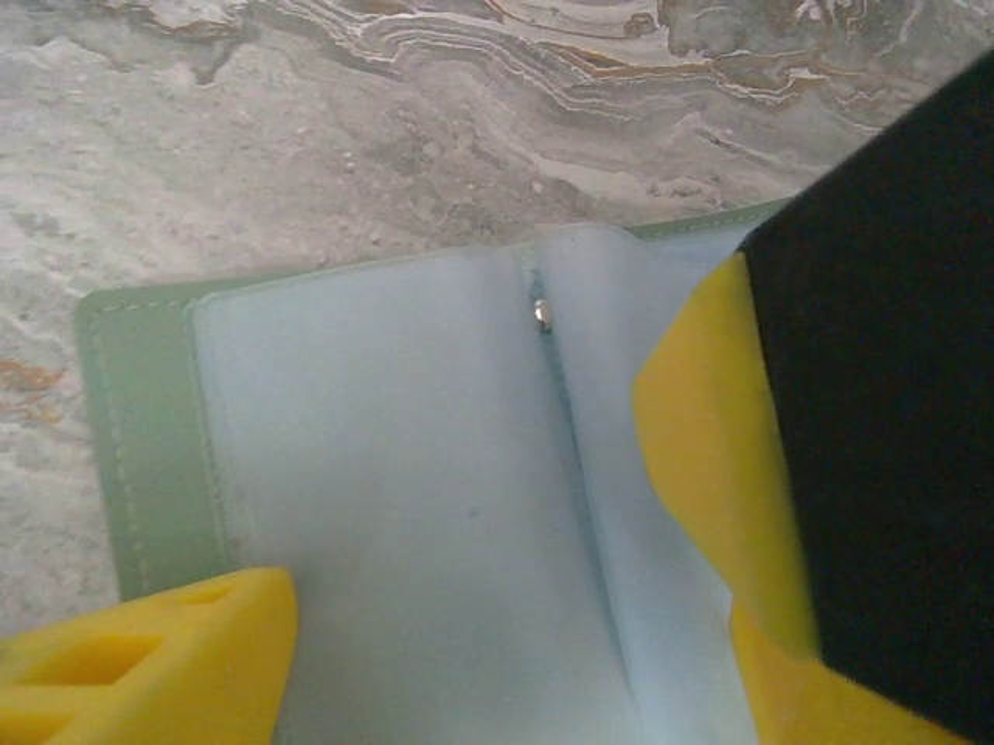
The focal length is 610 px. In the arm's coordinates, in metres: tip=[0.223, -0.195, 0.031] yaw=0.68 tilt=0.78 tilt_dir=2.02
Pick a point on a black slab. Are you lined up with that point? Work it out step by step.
Black slab: at (887, 435)
Where the gripper would land if lowered straight down: (493, 597)
Offset right in the image ≈ 0.016 m
Offset up in the image ≈ 0.014 m
Image right, in the arm's axes = (cos(yaw), sin(yaw)) = (cos(0.68), sin(0.68)) = (0.778, 0.629)
Image up, in the arm's axes = (-sin(yaw), cos(yaw)) = (-0.629, 0.778)
Move = offset right × image right + offset up × image up = 0.016 × (0.778, 0.629) + 0.014 × (-0.629, 0.778) = (0.004, 0.021) m
Target = tip + move = (0.223, -0.195) + (0.004, 0.021) = (0.227, -0.174) m
Length of the move = √(0.004² + 0.021²) = 0.021 m
Lined up (within 0.02 m)? 0.021 ≥ 0.02, so no
